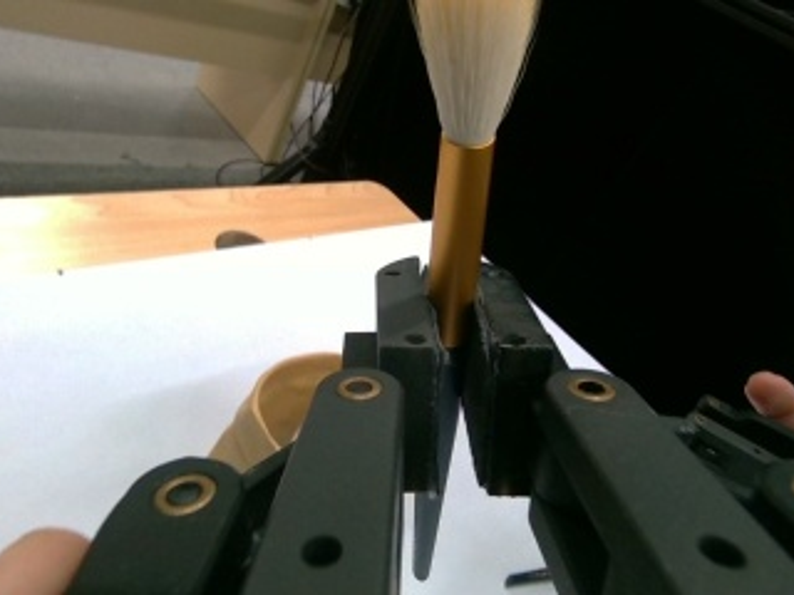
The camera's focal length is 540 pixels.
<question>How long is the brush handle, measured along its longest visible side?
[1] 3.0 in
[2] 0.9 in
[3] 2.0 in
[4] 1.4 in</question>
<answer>4</answer>
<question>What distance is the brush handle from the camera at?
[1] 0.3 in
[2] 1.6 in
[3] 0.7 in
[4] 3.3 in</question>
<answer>4</answer>
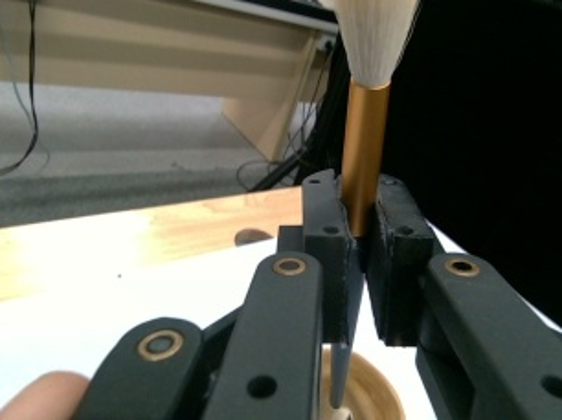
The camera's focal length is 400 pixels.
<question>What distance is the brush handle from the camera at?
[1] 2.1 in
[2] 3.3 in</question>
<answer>2</answer>
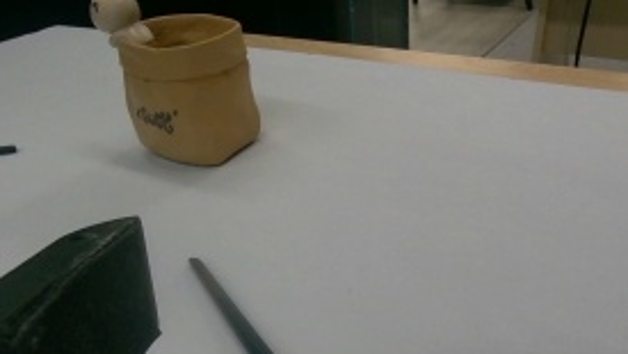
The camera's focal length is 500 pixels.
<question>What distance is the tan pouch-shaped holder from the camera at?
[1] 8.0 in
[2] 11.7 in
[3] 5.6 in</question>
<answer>2</answer>
